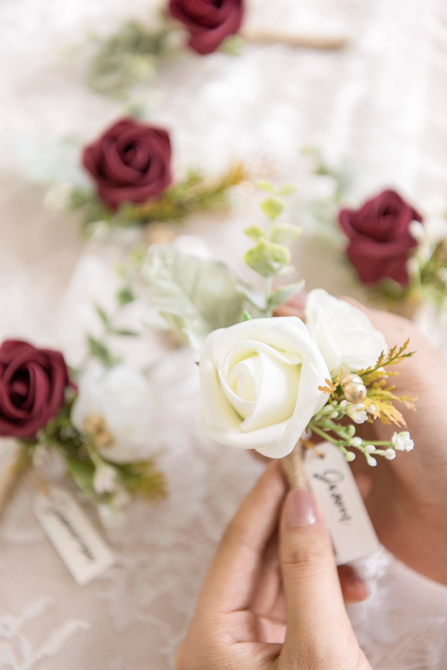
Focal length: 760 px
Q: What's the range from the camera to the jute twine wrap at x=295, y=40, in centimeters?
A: 45.0 cm
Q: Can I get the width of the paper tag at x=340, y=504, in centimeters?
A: 1.5 cm
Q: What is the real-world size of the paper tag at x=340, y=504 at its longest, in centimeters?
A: 4.4 cm
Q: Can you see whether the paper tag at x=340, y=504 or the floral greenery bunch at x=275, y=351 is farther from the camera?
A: the paper tag
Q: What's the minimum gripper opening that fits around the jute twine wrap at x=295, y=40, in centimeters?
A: 0.7 cm
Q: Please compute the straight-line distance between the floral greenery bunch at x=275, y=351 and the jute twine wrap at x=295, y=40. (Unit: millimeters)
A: 290 mm
